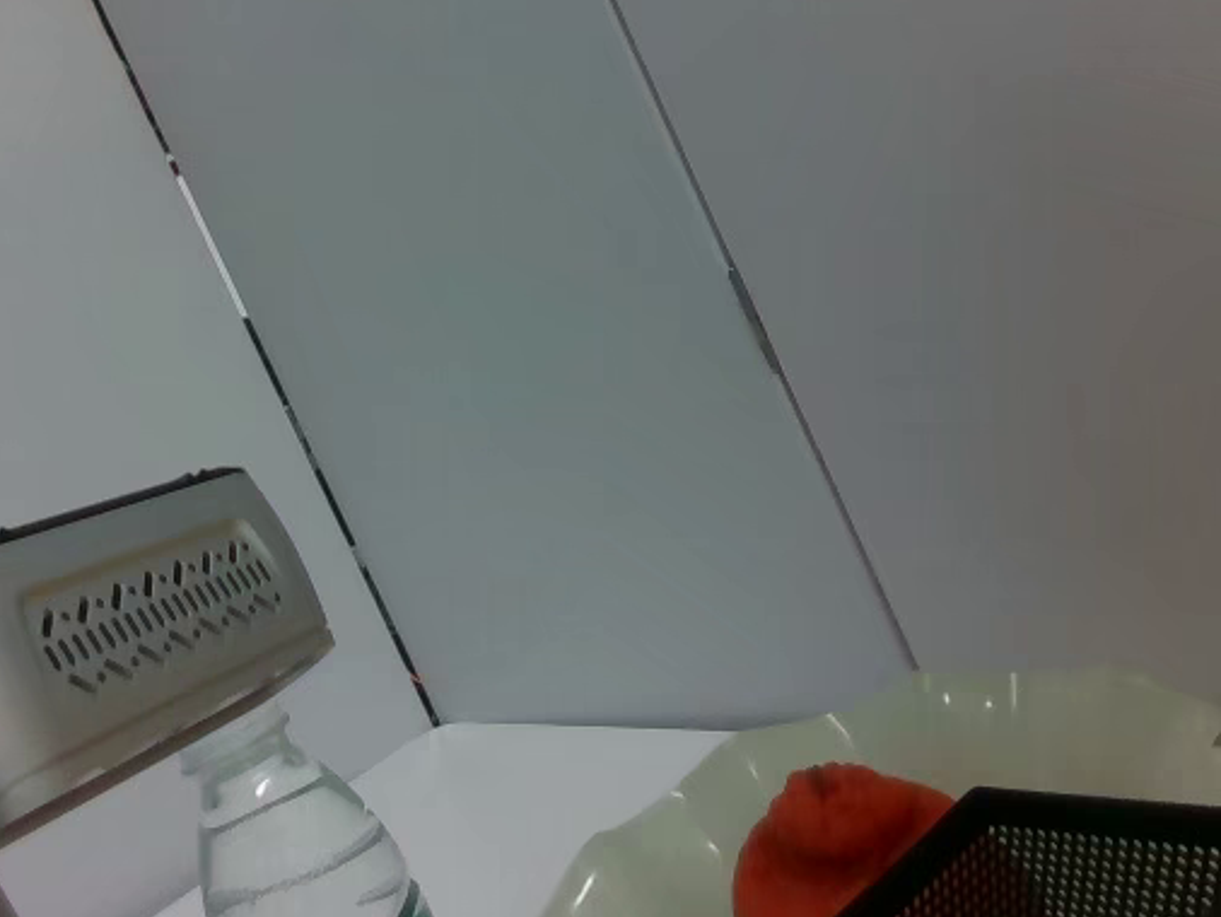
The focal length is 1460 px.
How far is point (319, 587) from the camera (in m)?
0.937
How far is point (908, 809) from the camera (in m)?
0.436
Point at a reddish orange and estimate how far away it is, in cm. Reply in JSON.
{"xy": [836, 838], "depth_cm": 43.6}
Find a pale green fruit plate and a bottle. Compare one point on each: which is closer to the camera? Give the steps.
Pale green fruit plate: pixel (932, 720), depth: about 51.4 cm
Bottle: pixel (293, 838), depth: about 41.4 cm
Depths: 41.4 < 51.4
Closer to the camera: bottle
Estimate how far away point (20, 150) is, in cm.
88.7
